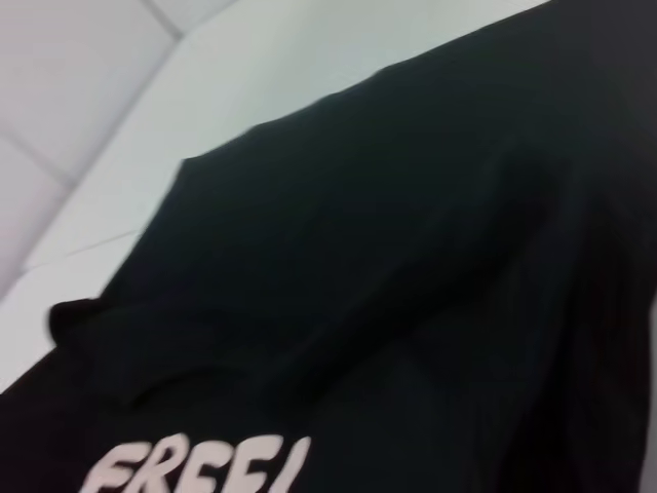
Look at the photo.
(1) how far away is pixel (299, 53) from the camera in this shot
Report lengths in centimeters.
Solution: 73.3 centimeters from the camera.
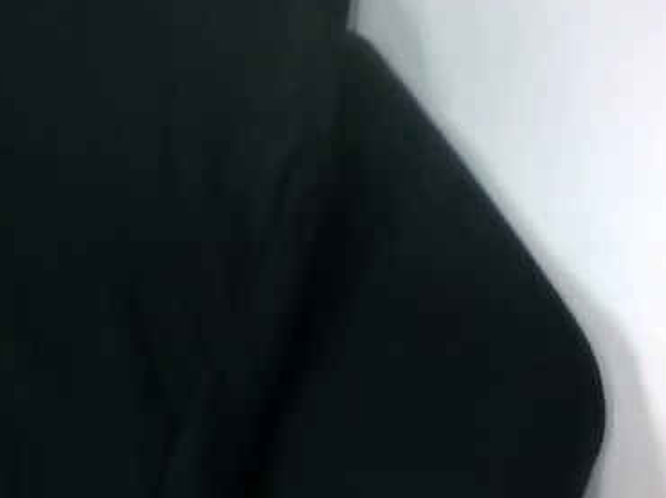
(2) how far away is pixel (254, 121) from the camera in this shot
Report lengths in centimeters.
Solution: 27.9 centimeters from the camera.
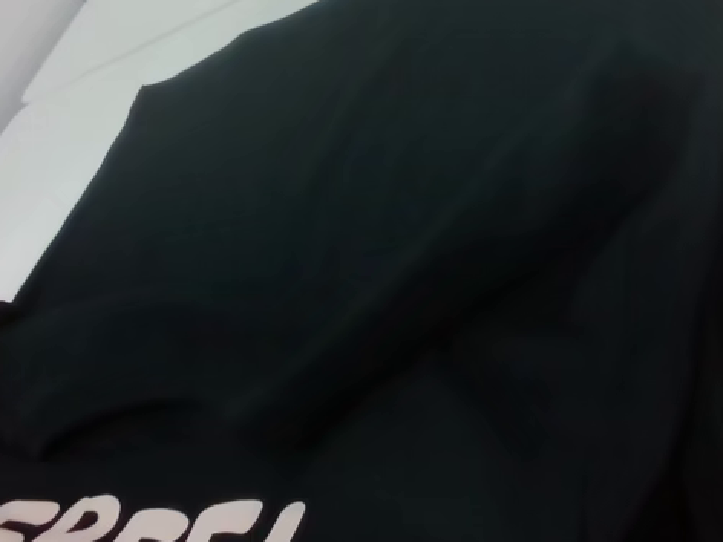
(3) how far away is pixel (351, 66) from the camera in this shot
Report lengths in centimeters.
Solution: 49.2 centimeters from the camera.
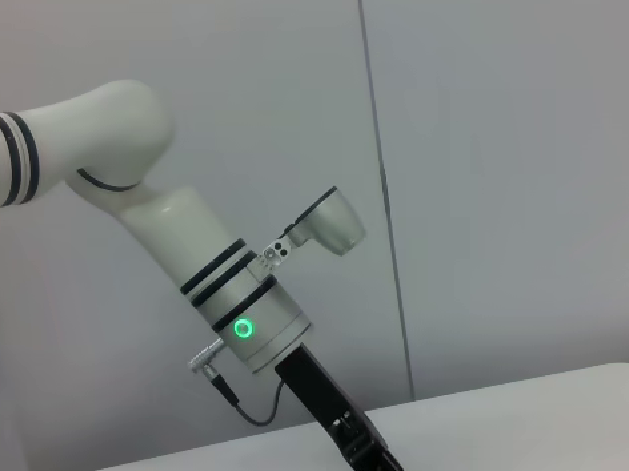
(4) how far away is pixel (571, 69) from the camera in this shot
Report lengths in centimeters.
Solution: 77.8 centimeters from the camera.
